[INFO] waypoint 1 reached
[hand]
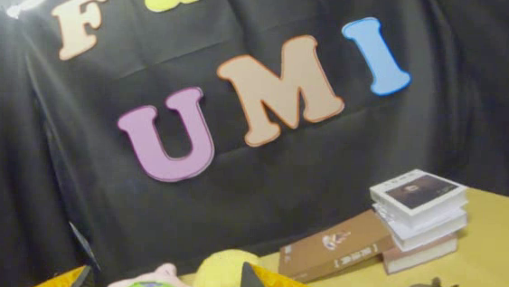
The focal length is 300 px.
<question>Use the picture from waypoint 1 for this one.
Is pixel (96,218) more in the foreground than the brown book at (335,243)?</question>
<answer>No</answer>
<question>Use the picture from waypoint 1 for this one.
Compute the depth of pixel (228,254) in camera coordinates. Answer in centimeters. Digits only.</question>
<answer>64.2</answer>
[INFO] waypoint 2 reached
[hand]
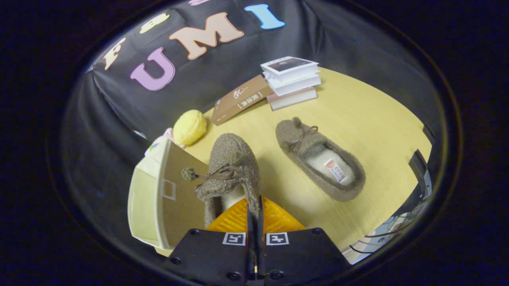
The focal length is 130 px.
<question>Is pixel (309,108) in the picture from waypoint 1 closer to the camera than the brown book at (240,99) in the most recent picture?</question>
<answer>No</answer>
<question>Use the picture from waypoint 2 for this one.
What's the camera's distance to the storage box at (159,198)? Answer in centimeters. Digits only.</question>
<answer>14.5</answer>
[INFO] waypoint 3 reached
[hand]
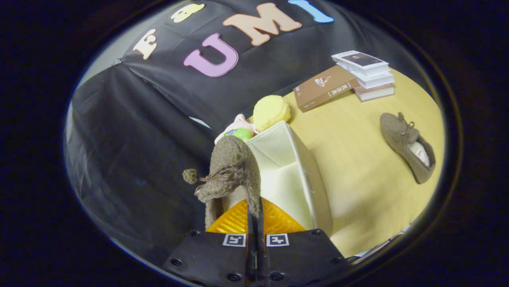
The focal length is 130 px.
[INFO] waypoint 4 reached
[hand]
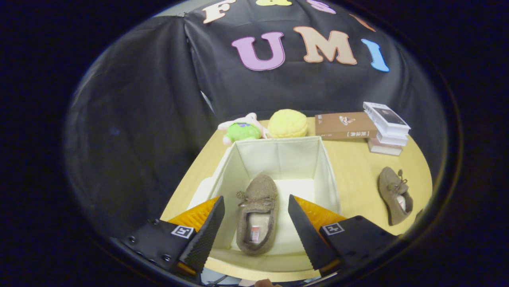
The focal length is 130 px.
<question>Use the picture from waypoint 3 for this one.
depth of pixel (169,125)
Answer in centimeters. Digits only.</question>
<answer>67.3</answer>
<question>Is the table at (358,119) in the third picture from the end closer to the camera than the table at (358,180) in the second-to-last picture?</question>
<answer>No</answer>
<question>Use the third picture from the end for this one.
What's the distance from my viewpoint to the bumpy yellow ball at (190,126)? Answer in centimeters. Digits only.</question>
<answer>45.0</answer>
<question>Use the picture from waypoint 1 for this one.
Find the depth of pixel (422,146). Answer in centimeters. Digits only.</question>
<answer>99.4</answer>
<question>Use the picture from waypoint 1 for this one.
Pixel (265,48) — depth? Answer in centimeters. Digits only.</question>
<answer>100.0</answer>
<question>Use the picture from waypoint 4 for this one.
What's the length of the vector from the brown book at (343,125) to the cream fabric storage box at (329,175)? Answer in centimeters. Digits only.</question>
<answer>39.2</answer>
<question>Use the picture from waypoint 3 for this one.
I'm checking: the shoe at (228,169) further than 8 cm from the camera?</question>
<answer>Yes</answer>
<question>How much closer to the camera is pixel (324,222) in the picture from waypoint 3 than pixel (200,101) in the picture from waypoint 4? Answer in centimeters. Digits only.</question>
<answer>56.4</answer>
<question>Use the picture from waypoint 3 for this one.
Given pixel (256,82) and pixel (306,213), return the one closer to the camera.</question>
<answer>pixel (306,213)</answer>
